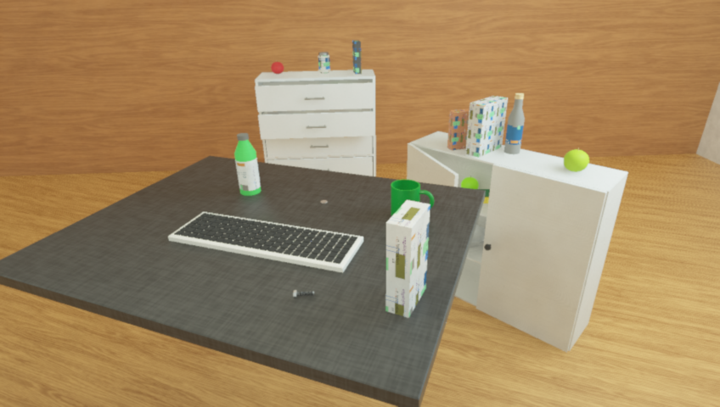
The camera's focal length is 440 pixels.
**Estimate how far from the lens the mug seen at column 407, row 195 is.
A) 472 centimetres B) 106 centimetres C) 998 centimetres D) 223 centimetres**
B

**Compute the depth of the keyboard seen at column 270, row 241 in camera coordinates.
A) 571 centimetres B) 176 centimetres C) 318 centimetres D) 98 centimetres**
D

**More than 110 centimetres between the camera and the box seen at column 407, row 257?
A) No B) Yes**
A

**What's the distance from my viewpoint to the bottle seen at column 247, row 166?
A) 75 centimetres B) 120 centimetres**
B

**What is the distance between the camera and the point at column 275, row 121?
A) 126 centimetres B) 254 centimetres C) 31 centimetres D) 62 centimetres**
B

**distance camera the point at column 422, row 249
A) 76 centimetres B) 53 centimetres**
A

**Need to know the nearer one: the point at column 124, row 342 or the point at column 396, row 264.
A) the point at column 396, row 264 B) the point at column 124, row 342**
A

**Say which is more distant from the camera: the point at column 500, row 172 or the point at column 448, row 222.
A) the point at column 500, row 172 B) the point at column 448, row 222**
A

